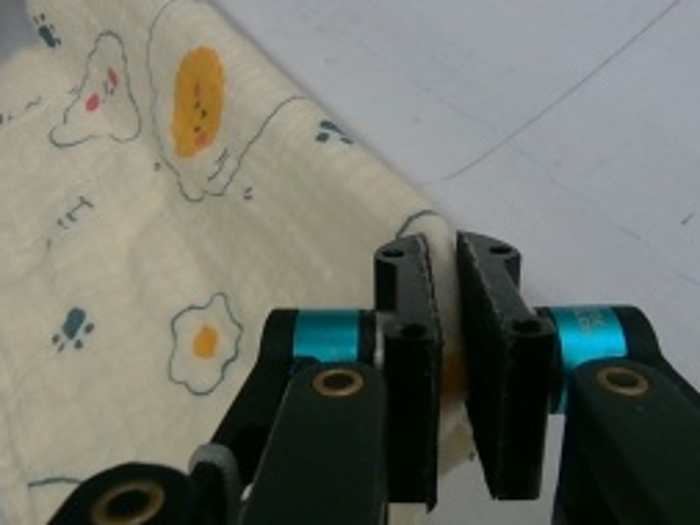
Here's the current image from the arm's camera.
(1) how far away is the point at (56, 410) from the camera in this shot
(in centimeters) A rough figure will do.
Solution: 18 centimeters
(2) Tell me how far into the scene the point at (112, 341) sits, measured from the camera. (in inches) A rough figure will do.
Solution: 7 inches
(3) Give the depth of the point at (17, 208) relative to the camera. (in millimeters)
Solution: 236 millimeters
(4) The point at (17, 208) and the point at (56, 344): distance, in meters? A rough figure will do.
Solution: 0.07 meters
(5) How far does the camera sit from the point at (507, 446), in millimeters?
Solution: 77 millimeters
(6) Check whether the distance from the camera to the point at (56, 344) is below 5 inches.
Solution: no
